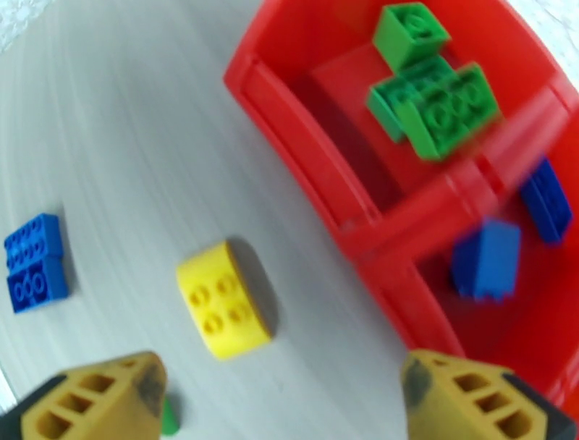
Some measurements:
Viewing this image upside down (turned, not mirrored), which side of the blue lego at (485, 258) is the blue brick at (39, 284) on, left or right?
right
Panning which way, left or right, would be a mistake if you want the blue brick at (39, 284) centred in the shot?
right
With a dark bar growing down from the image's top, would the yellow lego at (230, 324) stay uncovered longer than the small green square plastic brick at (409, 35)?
yes
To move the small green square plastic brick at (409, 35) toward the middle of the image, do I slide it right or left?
left
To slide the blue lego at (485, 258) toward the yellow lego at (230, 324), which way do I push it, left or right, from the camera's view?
left
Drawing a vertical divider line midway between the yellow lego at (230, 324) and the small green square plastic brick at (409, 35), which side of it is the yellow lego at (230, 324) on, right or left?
left
